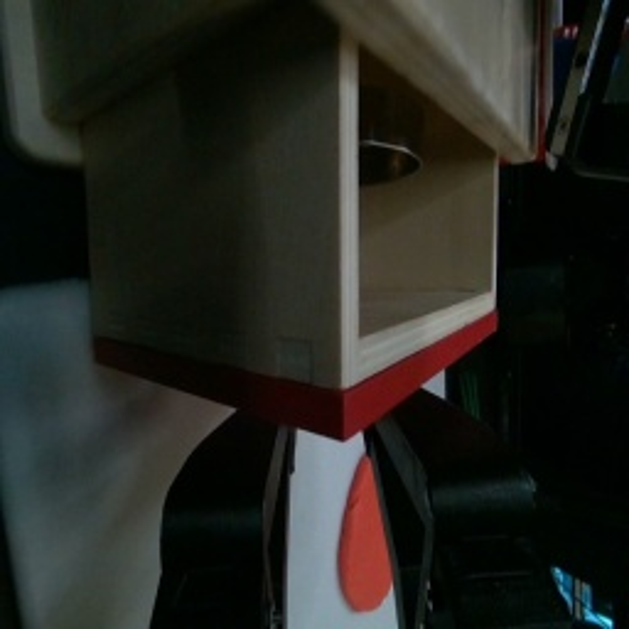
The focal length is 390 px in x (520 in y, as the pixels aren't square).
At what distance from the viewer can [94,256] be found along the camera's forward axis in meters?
0.096

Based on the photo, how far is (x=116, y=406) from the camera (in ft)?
0.346

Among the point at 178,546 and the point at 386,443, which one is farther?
the point at 386,443

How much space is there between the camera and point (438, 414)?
9.5 centimetres

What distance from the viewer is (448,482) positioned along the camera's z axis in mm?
73

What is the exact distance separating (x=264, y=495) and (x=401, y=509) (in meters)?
0.051

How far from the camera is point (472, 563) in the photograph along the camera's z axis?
0.227 feet

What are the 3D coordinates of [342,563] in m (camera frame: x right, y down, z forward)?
(0.014, 0.093, 0.191)

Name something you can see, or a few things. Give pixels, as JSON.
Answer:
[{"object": "round metal cutter", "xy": [394, 163]}]

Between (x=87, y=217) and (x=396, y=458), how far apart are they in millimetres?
93

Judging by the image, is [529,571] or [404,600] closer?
[529,571]

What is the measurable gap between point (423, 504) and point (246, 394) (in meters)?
0.041

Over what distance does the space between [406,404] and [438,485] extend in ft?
0.094

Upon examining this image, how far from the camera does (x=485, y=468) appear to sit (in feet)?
0.244

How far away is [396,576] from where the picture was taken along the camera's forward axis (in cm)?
10.4

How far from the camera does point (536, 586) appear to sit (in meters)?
0.066

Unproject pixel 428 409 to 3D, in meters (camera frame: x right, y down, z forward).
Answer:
(0.029, 0.018, 0.098)
